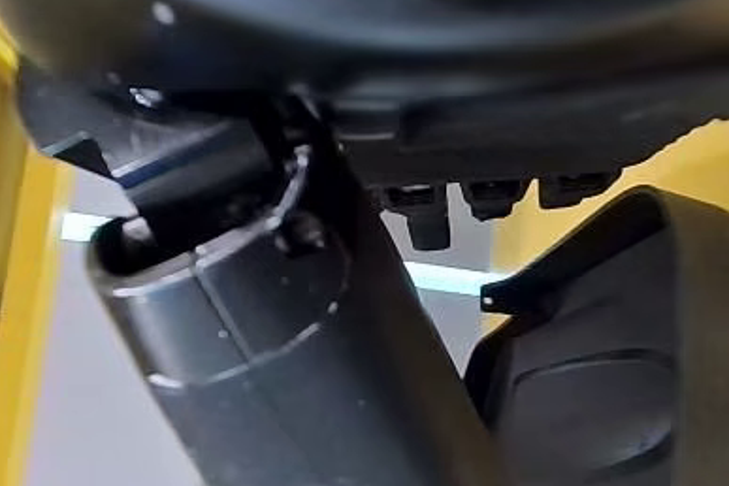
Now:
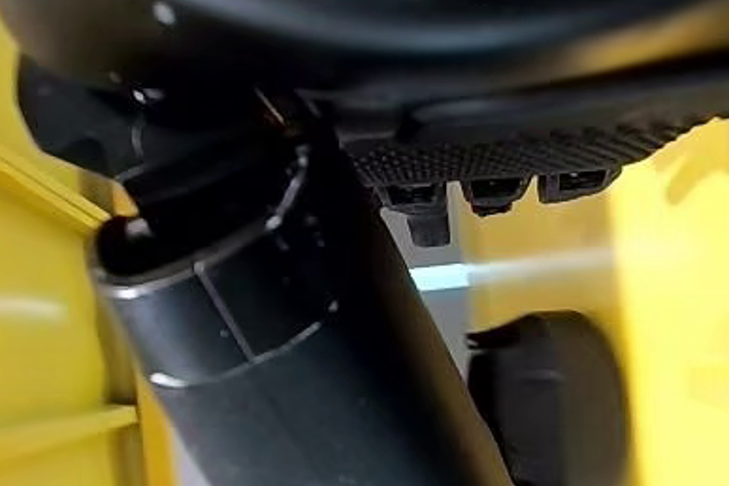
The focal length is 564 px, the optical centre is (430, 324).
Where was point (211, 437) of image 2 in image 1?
on the gripper
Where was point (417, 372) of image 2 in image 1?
on the gripper
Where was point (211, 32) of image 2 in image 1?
on the gripper
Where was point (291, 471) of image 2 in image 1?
on the gripper
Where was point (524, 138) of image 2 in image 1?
on the gripper
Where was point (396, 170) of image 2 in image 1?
on the gripper
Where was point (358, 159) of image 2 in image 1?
on the gripper
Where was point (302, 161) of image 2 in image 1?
on the gripper
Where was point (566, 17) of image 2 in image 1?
on the gripper
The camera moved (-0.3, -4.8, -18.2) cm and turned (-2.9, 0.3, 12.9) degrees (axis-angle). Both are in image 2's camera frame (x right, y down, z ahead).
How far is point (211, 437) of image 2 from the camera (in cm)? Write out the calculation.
Match in image 1: it moves with the camera, so can't triangulate
Estimated depth ≈ 5.9 cm
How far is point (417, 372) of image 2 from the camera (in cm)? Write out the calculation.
Match in image 1: it moves with the camera, so can't triangulate
Estimated depth ≈ 6.5 cm
